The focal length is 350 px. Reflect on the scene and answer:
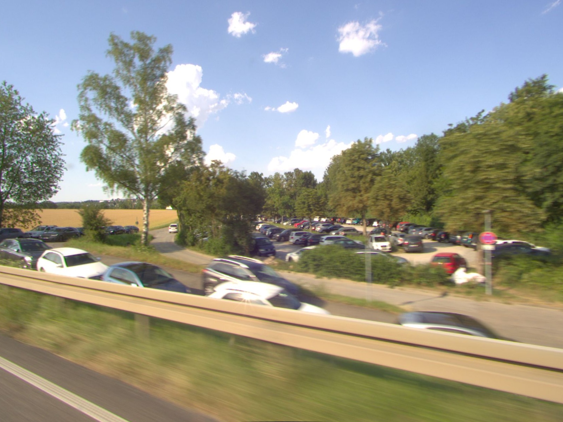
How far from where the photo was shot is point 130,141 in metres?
24.1

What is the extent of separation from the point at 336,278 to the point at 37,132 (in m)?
35.0

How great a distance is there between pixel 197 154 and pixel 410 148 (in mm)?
61239

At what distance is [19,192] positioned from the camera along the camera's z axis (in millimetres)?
34069

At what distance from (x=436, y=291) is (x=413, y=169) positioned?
48.6m

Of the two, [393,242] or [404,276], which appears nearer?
[404,276]

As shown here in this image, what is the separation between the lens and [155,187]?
2584 centimetres

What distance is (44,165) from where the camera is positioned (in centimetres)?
3584

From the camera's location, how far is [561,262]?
19.2 meters

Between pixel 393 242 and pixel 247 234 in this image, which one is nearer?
pixel 247 234

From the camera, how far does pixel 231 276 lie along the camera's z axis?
564 inches

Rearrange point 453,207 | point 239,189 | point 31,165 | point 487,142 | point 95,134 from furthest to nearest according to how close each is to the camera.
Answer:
point 31,165, point 239,189, point 95,134, point 453,207, point 487,142

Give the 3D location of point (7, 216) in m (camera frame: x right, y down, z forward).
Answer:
(-28.13, 0.56, 35.65)

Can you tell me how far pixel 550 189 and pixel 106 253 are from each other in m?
35.1

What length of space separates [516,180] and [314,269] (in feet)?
42.0

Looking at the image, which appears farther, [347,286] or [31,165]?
[31,165]

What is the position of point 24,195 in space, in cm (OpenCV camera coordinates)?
(-2647, -150, 3576)

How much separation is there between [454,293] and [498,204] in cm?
590

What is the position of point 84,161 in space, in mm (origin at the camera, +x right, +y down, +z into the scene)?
(-12768, -3041, 22462)

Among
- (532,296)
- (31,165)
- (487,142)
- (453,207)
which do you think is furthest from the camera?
(31,165)

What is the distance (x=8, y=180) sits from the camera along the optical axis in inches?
1323

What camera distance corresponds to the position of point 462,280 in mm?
18833

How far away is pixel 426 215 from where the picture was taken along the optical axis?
57.2m
